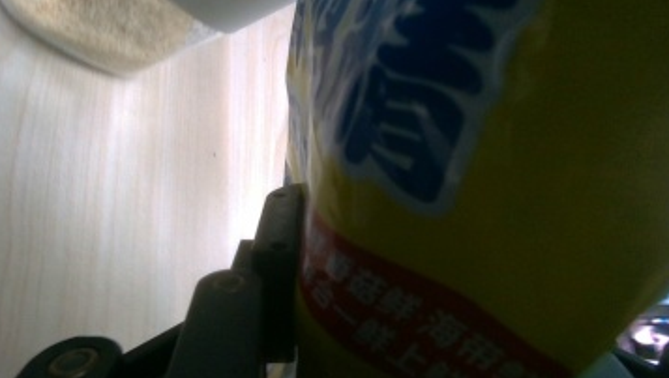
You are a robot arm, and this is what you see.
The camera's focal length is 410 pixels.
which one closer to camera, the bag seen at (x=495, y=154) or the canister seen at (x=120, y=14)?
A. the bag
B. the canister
A. the bag
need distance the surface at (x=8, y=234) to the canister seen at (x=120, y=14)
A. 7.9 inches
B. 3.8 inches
B. 3.8 inches
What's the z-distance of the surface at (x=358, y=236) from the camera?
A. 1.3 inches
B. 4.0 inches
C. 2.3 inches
C. 2.3 inches
